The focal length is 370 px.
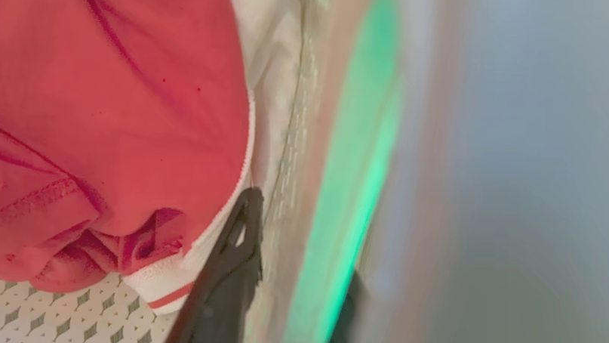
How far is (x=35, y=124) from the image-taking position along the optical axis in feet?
0.417

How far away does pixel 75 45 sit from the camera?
124mm

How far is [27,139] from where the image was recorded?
129mm

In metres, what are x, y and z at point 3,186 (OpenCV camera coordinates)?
(-0.106, 0.006, 0.123)

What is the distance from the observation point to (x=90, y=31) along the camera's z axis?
4.89 inches

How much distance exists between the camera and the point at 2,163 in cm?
12.4

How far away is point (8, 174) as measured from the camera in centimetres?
12.4

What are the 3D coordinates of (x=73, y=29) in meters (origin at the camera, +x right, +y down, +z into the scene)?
(-0.082, -0.051, 0.122)

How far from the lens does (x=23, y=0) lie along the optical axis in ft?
0.373

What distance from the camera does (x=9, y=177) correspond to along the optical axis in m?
0.125

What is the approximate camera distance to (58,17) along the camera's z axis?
0.392 ft
